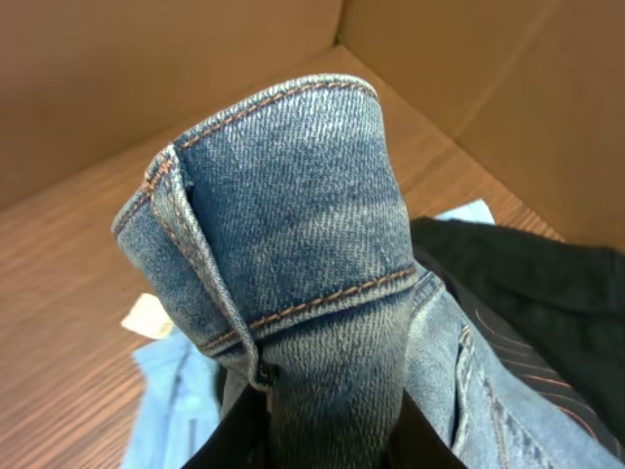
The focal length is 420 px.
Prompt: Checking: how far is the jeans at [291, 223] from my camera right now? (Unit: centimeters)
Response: 7.1 centimeters

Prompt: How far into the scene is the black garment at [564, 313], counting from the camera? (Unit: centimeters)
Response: 31.3 centimeters

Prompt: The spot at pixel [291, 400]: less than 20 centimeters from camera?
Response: yep

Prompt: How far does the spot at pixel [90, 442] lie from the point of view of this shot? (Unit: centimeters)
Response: 24.9 centimeters

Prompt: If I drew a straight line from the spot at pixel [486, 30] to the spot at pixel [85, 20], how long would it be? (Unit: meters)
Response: 0.276 meters

